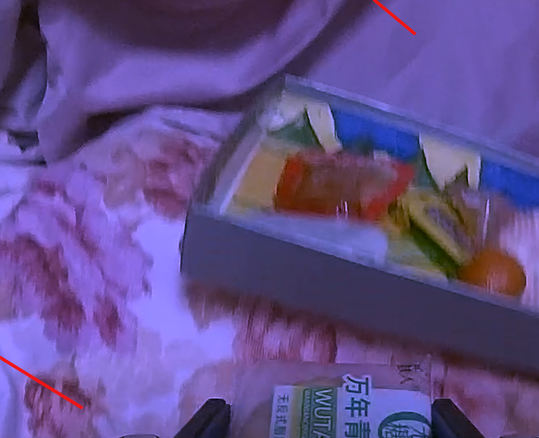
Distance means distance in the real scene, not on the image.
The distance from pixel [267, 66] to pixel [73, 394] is 30.3 cm.
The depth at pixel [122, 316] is 30.4 cm.
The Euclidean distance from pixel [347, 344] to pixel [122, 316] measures 11.6 cm.
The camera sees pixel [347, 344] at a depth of 29.1 cm.
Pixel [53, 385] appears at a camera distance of 27.2 cm.
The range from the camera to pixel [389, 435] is 12.2 cm.
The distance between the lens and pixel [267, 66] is 47.6 cm.
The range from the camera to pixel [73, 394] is 27.3 cm.
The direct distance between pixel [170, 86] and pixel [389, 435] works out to 35.9 cm.
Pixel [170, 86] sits 43.5 cm from the camera.
